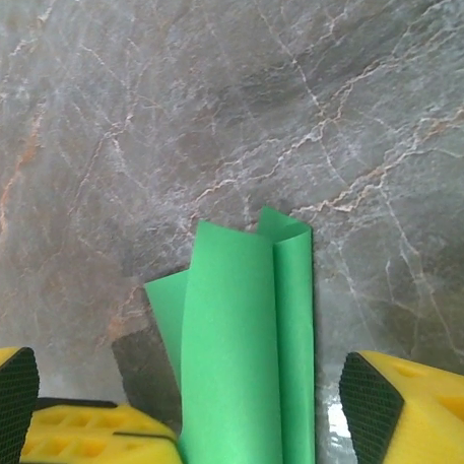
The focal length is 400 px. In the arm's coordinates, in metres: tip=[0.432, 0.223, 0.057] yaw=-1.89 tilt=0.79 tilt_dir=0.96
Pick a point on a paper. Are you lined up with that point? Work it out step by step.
Paper: pixel (251, 342)
Spot straight below the gripper: (242, 333)
Error right in the image ≈ 0.001 m
Error up in the image ≈ -0.004 m
Image right, in the arm's axes = (cos(yaw), sin(yaw)) = (cos(-1.89), sin(-1.89)) = (-0.314, -0.949)
Image up, in the arm's axes = (-sin(yaw), cos(yaw)) = (0.949, -0.314)
Move = error right * image right + error up * image up = 0.001 * (-0.314, -0.949) + (-0.004) * (0.949, -0.314) = (-0.004, 0.000) m
Target = tip + move = (0.432, 0.223) + (-0.004, 0.000) = (0.428, 0.223) m
Distance to move = sqrt((-0.004)^2 + 0.000^2) = 0.004 m
Lined up (within 0.02 m)? 0.004 < 0.02, so yes
